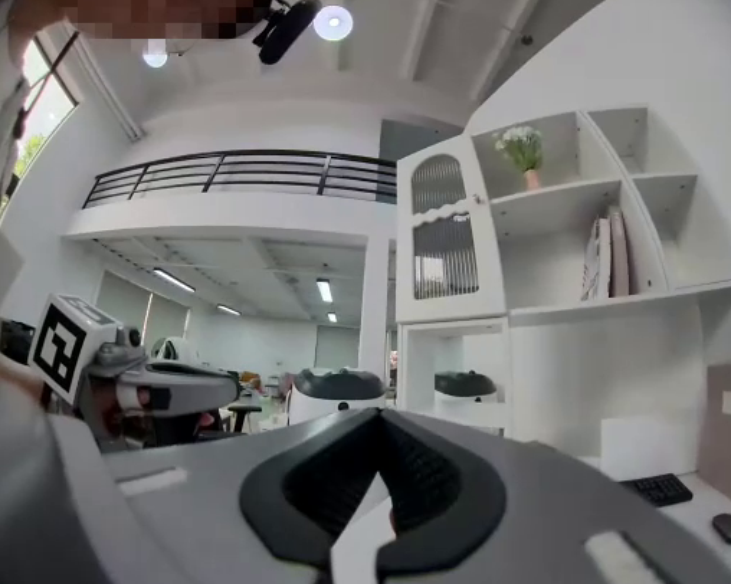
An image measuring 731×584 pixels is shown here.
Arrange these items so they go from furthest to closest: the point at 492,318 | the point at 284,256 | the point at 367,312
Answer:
1. the point at 284,256
2. the point at 367,312
3. the point at 492,318

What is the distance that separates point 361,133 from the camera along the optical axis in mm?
3005

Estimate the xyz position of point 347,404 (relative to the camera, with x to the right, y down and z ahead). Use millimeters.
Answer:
(-95, 565, 1009)

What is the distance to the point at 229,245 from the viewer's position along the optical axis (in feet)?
9.358

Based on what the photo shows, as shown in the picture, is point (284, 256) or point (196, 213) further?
point (284, 256)

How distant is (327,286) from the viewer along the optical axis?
3.647 metres

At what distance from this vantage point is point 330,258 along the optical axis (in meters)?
3.290

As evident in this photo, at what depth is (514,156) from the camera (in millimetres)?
566

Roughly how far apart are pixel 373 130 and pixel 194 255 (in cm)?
355.0

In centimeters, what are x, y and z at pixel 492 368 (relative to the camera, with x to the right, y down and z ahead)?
(93.4, 56.2, 138.8)

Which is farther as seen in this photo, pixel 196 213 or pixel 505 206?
pixel 196 213

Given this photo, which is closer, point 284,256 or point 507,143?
point 507,143

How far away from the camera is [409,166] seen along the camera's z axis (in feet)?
2.520

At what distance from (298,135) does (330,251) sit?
1.817 metres

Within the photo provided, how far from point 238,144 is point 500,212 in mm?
3624

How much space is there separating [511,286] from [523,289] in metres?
0.042

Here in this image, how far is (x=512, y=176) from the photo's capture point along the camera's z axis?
64.7cm

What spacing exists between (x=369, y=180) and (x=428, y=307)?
8.367 feet

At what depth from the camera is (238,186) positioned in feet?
8.117

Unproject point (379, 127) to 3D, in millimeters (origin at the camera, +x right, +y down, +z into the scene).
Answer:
(187, -2691, 3099)

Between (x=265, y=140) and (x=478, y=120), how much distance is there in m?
2.814

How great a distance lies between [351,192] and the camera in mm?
2631

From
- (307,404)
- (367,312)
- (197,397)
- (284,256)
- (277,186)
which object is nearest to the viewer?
(197,397)
